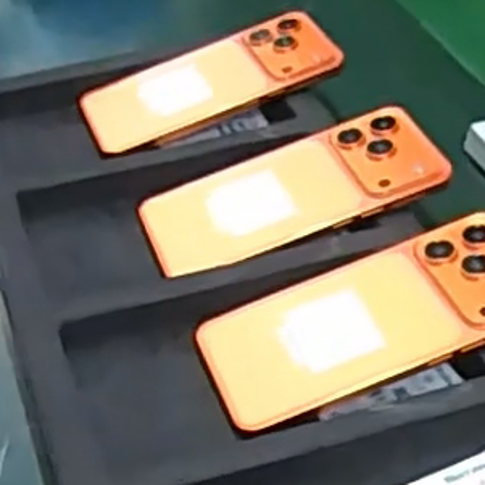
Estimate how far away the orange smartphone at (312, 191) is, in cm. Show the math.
Edge pixels: (151, 250), (431, 142)
Real size across the view ≈ 16.8 cm
Size in the image = √((431 - 151)² + (250 - 142)²) = 300 px
Focal length ≈ 970 px
Distance = focal length × real size / size in the image = 970 × 16.8 / 300 = 54.3 cm
